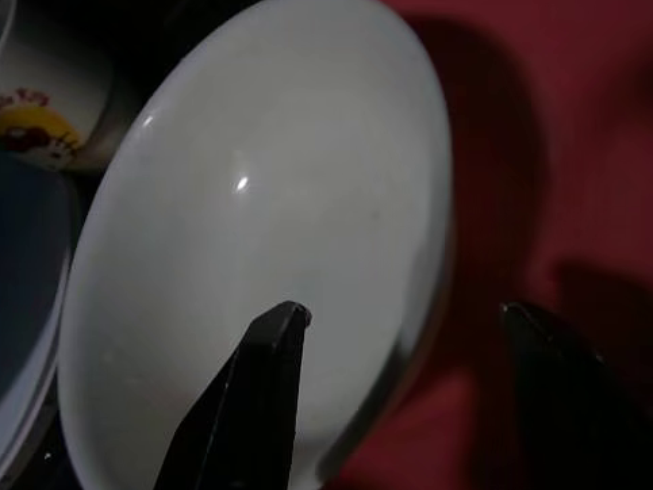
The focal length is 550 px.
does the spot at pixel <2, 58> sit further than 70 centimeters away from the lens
no

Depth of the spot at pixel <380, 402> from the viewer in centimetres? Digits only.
9.2

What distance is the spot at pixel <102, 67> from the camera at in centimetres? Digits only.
31.7

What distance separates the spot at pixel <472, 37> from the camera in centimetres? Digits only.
17.1

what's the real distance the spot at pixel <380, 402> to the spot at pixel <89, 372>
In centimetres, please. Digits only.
11.5

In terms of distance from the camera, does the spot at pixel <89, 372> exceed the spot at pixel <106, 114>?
no

